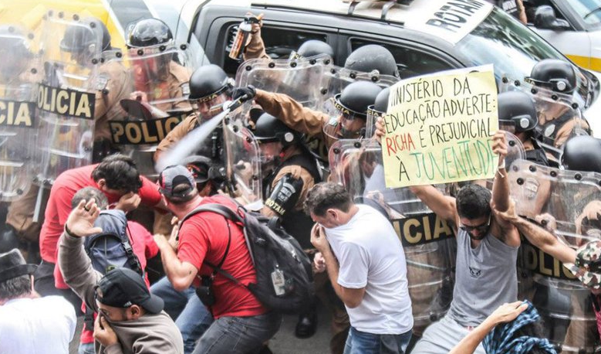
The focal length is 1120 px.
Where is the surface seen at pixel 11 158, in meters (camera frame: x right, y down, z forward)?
(-2.04, -0.13, 7.96)

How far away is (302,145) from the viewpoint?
7.41 m

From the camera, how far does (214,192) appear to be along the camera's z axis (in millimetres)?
6996

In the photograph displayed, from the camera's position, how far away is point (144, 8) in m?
8.64

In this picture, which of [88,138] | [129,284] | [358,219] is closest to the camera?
[129,284]

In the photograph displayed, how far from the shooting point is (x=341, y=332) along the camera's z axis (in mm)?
7189

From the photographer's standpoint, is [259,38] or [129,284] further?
[259,38]

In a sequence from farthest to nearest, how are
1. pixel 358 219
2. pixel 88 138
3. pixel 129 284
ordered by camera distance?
pixel 88 138, pixel 358 219, pixel 129 284

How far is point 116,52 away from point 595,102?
145 inches

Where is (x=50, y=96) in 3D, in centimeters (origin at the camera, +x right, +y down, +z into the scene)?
(-173, -56, 779)

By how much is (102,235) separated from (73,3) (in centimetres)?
317

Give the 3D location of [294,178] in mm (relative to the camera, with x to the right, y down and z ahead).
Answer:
(-39, 7, 7091)

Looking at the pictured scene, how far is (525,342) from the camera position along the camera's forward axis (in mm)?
4332

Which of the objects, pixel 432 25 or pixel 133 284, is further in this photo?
pixel 432 25

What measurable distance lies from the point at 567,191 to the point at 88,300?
2642 millimetres

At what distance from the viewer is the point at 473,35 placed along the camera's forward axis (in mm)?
8321

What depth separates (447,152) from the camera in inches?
246

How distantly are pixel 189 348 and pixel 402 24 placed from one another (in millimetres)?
3022

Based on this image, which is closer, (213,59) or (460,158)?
(460,158)

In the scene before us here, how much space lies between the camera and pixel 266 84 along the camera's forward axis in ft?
25.3

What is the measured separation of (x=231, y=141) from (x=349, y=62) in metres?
1.09

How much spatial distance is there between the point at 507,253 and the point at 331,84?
7.01ft

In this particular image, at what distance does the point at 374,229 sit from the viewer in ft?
19.6
